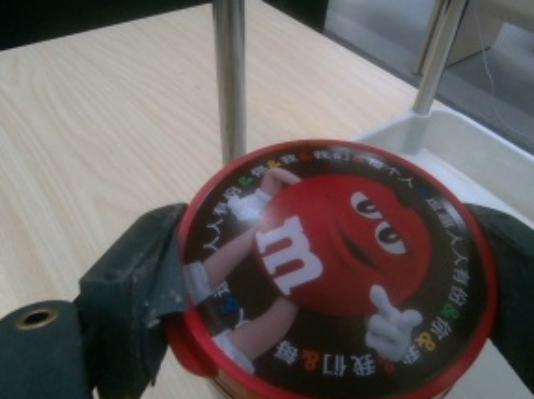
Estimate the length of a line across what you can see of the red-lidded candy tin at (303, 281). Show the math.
Physical span ≈ 6.0 cm
Edge pixels: (185, 281), (493, 281)
Apparent span = 493 - 185 = 308 px
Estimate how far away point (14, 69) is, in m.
0.437
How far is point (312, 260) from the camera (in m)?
0.079
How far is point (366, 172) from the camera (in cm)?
9.4
